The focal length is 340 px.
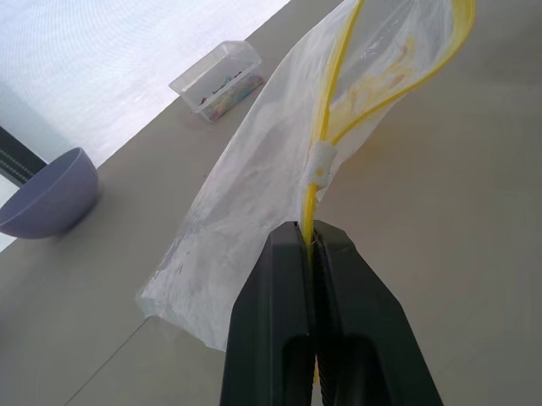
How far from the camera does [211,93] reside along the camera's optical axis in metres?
0.49

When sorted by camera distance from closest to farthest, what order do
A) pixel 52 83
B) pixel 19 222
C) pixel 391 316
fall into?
1. pixel 391 316
2. pixel 19 222
3. pixel 52 83

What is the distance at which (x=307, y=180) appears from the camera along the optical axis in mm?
89

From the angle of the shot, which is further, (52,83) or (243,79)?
(52,83)

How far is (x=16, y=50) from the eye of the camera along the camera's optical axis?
0.66 m

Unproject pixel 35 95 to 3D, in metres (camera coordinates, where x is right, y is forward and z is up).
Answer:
(-0.486, 0.697, 0.225)

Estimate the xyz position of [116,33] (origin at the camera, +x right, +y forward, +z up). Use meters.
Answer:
(-0.315, 0.693, 0.352)

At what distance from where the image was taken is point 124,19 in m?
0.69

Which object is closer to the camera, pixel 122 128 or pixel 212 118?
pixel 212 118

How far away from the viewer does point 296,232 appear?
0.275 ft

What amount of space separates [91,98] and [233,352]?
2.668ft

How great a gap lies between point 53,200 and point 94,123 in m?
0.37

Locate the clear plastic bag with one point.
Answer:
(279, 161)

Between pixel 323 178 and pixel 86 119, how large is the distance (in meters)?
0.80

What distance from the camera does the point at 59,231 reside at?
0.47 meters

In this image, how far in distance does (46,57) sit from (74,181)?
395 millimetres

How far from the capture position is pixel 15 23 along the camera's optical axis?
64.2 cm

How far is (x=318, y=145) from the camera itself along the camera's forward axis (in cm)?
8.8
